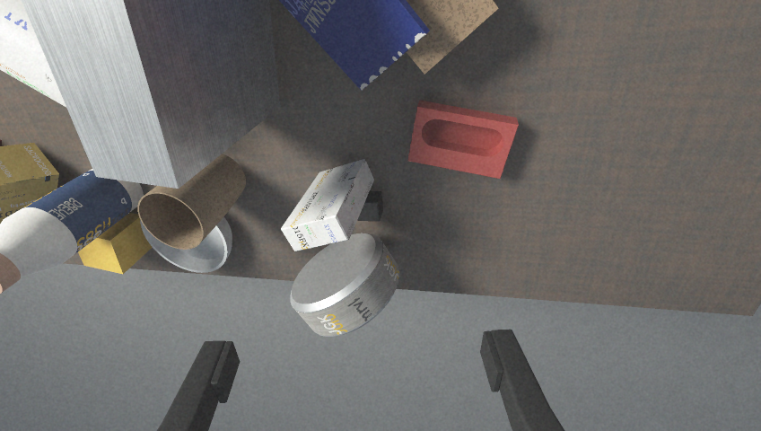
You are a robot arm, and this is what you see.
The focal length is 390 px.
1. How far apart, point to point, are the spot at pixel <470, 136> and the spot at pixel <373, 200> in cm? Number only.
8
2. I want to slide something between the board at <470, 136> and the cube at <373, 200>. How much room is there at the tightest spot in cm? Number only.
4
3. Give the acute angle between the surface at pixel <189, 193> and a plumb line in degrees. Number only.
0
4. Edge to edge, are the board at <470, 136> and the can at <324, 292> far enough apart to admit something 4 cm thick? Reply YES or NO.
YES.
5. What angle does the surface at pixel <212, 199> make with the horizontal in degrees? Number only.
89
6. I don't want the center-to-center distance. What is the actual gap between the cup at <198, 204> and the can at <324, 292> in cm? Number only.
7
